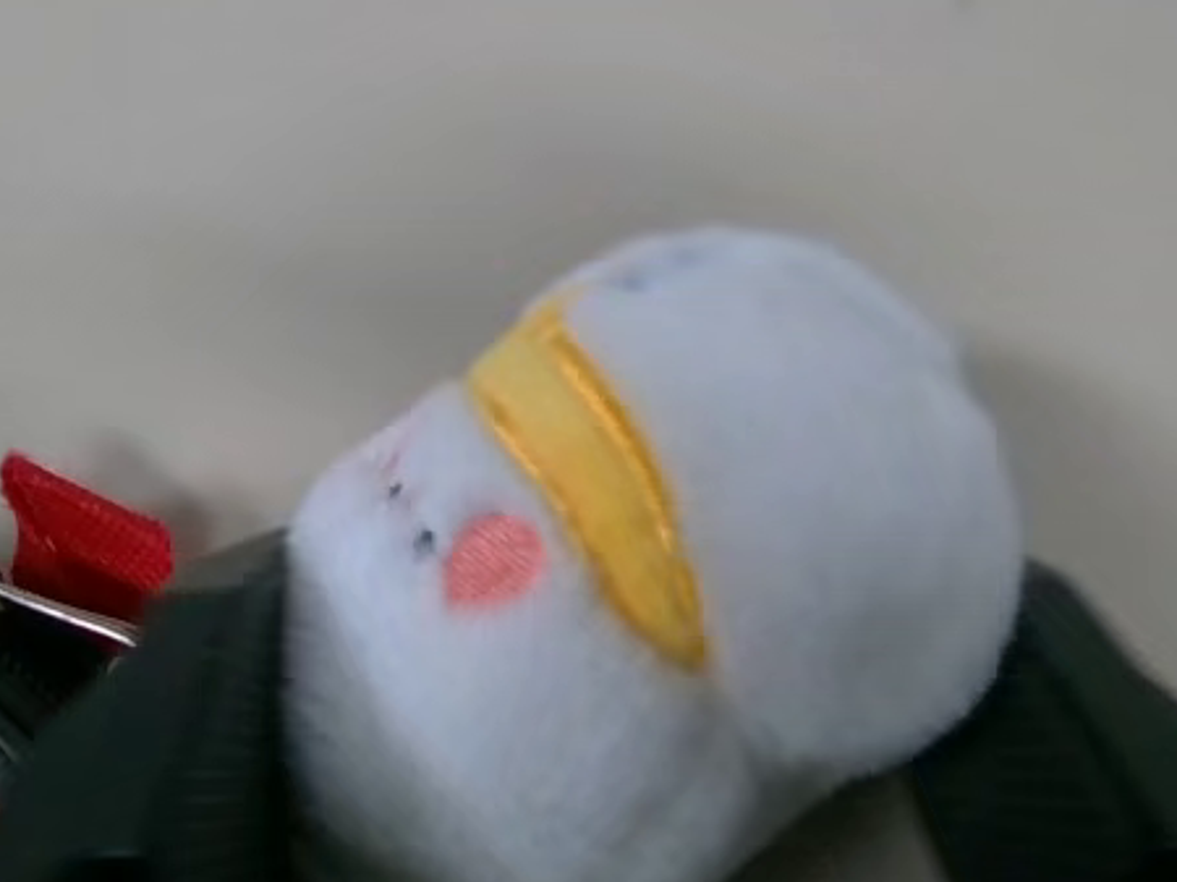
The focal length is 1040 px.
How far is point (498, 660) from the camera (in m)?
0.072
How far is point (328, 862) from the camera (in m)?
0.083
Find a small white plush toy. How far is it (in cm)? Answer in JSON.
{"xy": [665, 587], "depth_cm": 6.8}
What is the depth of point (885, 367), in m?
0.073
